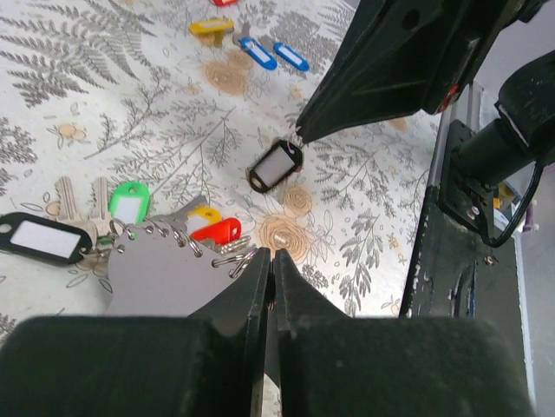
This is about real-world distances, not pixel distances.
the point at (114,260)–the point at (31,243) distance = 55 millimeters
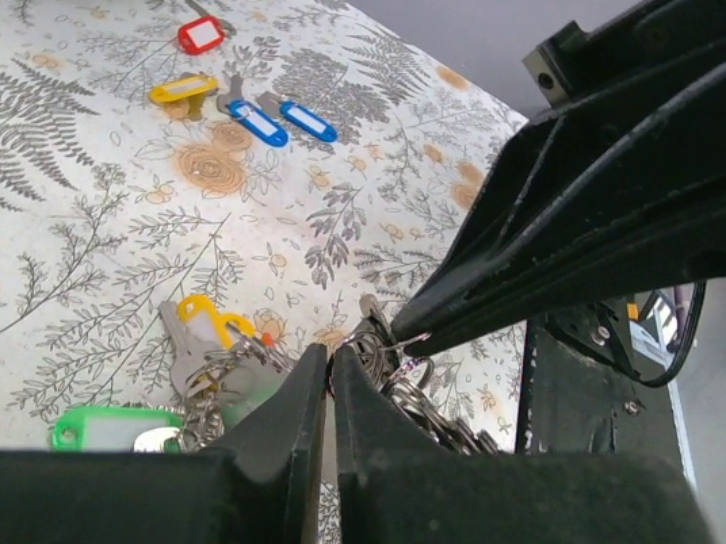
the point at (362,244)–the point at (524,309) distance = 213 millimeters
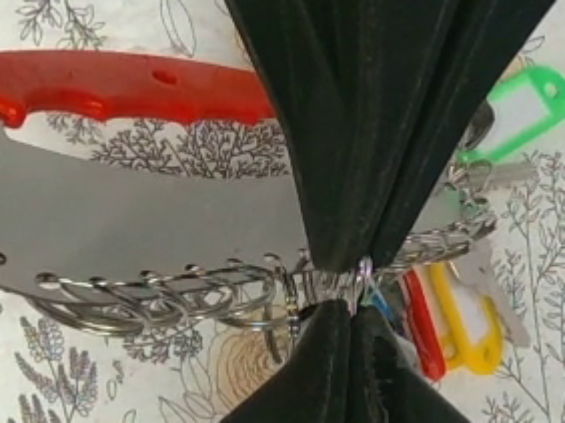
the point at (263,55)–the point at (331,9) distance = 23 millimeters
